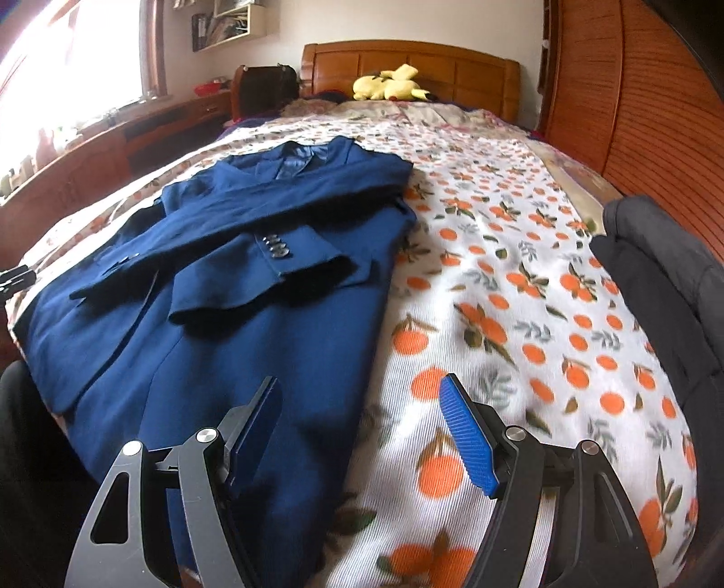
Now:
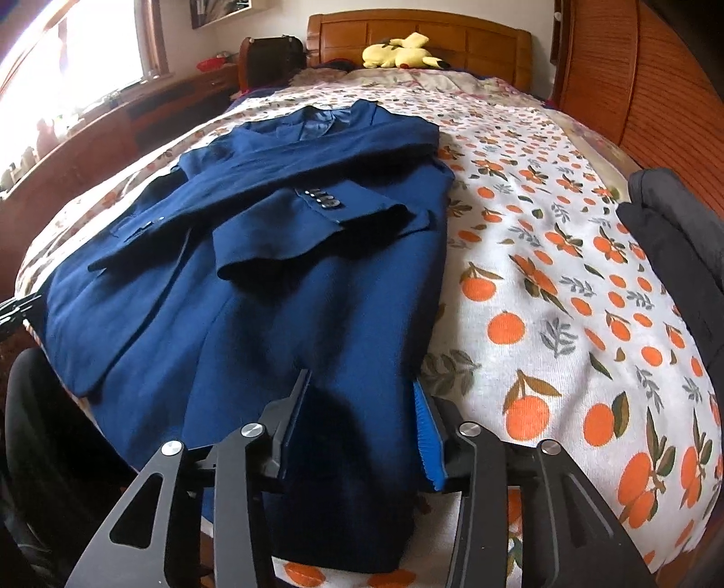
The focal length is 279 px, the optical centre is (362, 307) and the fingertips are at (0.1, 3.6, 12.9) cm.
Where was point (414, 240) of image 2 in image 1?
[353, 291]
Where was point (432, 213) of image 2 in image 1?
[377, 263]
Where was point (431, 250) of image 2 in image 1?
[370, 301]
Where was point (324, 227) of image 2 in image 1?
[268, 278]
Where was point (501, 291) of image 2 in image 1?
[433, 344]
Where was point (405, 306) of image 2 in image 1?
[338, 359]
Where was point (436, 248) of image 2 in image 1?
[376, 299]
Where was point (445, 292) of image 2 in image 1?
[379, 345]
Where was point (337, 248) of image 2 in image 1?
[280, 296]
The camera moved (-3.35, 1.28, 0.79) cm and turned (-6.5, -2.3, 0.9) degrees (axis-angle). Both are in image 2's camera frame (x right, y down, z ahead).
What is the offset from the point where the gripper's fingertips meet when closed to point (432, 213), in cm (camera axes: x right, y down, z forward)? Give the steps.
Match in image 1: (377, 263)
Lens distortion: too large to triangulate
Depth by eye ≈ 19.2 cm
Right of the camera ≈ 5.2 cm
Down from the camera ≈ -6.9 cm
From the fingertips = (right, down, depth) - fingertips = (5.2, -6.9, 19.2) - (0.1, 3.6, 12.9) = (5.1, -10.5, 6.3) cm
If I closed now, would that point be between the fingertips? no
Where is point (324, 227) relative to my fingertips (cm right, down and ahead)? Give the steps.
Match in image 1: (268, 278)
Lens distortion: small
Corrected for the turn = (268, 278) rotated by (6.5, 2.3, -0.9) degrees = (278, 247)
Disparity in x = 278 - 324 = -46 px
Pixels from centre = 278 - 362 = -84 px
Depth = (focal length * move right - pixels from centre * move ahead) / disparity = (279 * (-3.35) - (-84) * 0.79) / (-46) = (-934.65 - (-66.36)) / (-46) = -868.29 / (-46) = 18.9 cm
Right of the camera ≈ -2.7 cm
Down from the camera ≈ -5.6 cm
From the fingertips = (right, down, depth) - fingertips = (-2.7, -5.6, 18.9) - (0.1, 3.6, 12.9) = (-2.8, -9.2, 6.0) cm
If I closed now, would that point be between the fingertips? no
